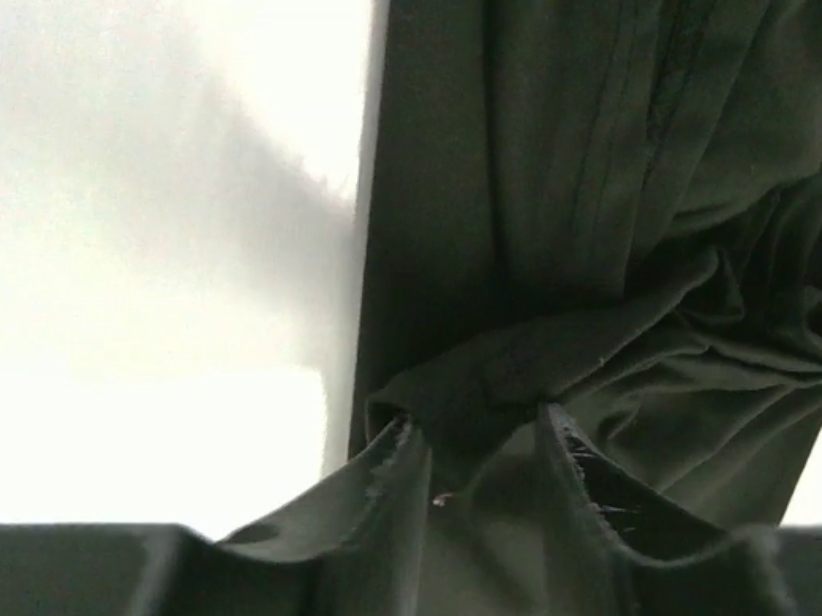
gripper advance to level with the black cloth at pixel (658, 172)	0.04 metres.
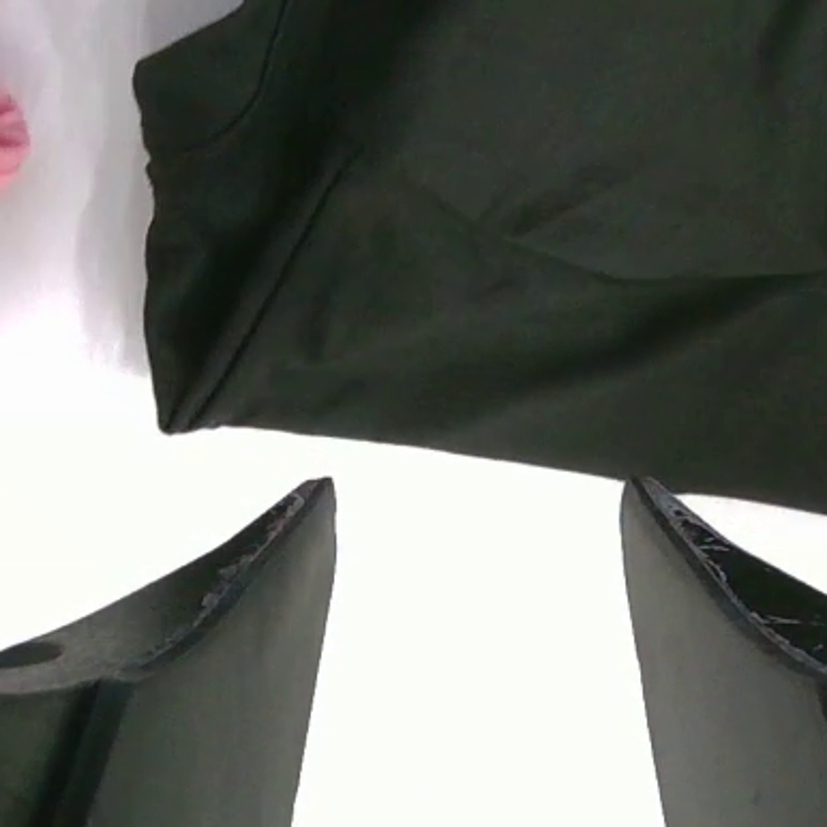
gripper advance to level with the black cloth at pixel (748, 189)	0.11 metres.
